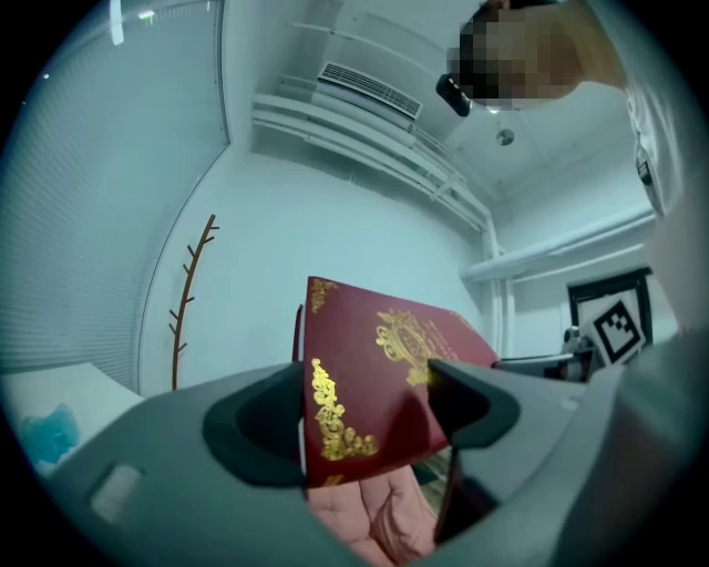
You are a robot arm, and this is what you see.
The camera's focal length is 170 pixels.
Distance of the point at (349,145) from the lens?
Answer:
approximately 127.0 centimeters
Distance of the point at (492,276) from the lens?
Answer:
approximately 171.2 centimeters
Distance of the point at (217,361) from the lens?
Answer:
approximately 86.9 centimeters
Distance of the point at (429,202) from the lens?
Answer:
approximately 205.4 centimeters
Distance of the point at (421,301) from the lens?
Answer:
approximately 163.1 centimeters
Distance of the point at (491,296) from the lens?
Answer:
approximately 198.7 centimeters
